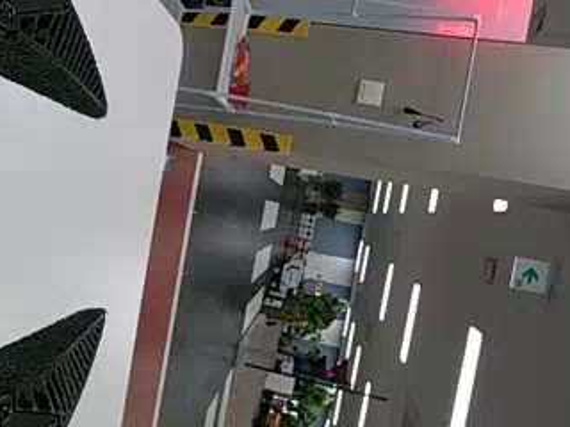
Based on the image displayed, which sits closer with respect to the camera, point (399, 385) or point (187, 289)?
point (187, 289)

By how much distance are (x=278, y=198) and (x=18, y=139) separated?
25.618 ft

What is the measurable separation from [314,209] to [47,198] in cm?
1317.1

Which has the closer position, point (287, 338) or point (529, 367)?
point (529, 367)

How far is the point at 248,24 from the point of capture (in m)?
2.11

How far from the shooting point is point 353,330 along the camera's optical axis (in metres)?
11.18

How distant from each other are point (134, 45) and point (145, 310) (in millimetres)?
2391

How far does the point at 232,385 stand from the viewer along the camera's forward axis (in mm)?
6245

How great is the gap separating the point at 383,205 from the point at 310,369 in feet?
15.63

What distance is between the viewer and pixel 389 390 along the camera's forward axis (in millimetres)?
6909

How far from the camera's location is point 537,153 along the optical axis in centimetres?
194.2

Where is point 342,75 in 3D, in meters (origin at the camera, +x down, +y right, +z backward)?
(-0.730, 0.303, -2.058)

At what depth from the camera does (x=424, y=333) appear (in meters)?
5.57

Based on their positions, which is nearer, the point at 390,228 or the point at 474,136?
the point at 474,136

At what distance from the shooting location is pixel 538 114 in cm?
194.7

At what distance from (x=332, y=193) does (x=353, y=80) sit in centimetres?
1137.8

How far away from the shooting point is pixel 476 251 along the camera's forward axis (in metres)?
4.30

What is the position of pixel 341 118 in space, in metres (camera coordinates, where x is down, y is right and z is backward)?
(-0.463, 0.269, -1.894)

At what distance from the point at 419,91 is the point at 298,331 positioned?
7.75 m

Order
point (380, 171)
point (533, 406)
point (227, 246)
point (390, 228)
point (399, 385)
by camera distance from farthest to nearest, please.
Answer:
point (390, 228) → point (399, 385) → point (227, 246) → point (533, 406) → point (380, 171)

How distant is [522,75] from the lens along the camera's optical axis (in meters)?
1.96

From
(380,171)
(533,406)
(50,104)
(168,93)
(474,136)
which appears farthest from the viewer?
(533,406)

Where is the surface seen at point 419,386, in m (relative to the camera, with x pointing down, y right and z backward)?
(2.364, 1.819, -5.362)
